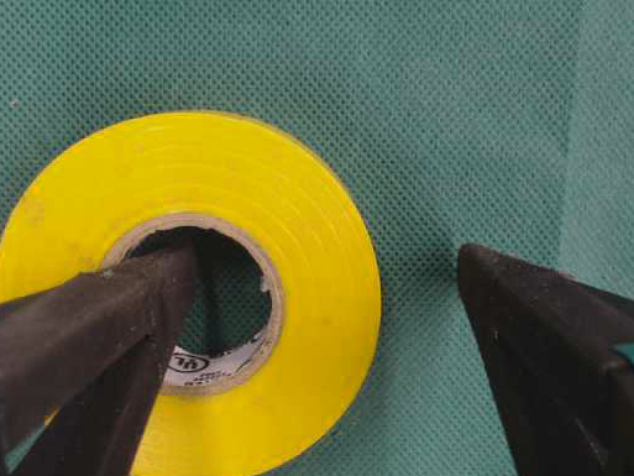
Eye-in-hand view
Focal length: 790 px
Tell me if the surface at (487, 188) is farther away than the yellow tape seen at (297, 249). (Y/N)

Y

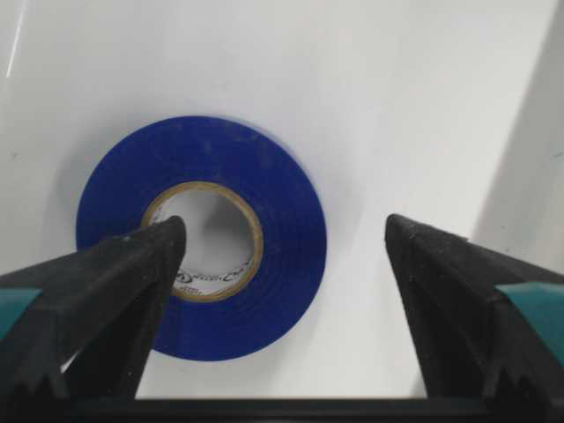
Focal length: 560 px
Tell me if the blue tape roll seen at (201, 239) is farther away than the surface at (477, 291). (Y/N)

Y

